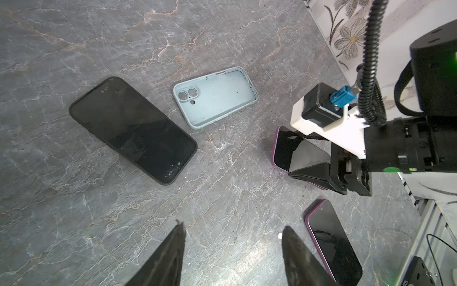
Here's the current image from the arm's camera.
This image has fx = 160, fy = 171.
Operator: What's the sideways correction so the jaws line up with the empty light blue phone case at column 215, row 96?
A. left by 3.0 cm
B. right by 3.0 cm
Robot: A.
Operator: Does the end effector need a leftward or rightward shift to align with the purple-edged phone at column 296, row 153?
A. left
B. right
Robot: B.
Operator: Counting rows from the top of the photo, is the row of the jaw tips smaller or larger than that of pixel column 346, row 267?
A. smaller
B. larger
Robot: A.
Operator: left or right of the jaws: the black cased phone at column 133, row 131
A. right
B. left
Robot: B.
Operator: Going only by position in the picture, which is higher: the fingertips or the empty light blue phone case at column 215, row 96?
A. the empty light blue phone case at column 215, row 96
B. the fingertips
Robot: A.
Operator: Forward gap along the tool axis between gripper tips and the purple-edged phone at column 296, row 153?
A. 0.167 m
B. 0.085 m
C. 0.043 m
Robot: A.
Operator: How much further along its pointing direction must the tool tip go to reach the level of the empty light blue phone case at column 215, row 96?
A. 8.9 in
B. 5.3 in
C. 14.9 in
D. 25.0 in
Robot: A.
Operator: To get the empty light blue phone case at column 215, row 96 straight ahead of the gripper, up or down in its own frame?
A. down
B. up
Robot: B.
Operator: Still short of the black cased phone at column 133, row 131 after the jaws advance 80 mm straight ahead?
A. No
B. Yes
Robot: B.
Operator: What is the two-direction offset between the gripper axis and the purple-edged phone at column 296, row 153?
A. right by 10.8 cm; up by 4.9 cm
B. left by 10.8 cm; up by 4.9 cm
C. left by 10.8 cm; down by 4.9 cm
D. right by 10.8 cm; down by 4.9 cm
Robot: D.
